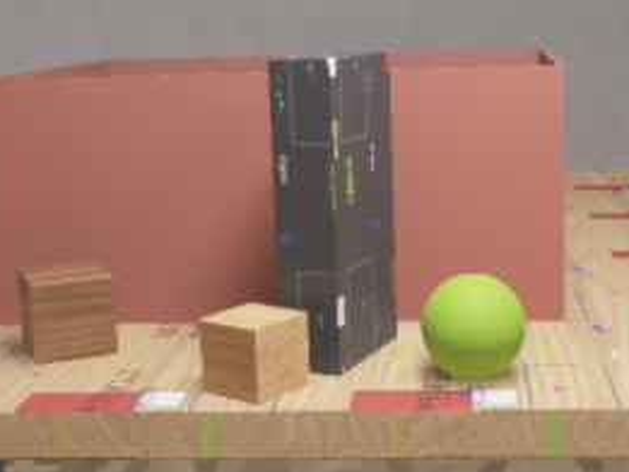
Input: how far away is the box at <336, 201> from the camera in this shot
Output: 676 mm
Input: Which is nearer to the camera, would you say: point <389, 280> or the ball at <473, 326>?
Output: The ball at <473, 326>
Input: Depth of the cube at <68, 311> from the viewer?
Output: 747 mm
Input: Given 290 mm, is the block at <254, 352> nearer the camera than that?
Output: No
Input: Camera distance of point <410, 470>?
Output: 2404 mm
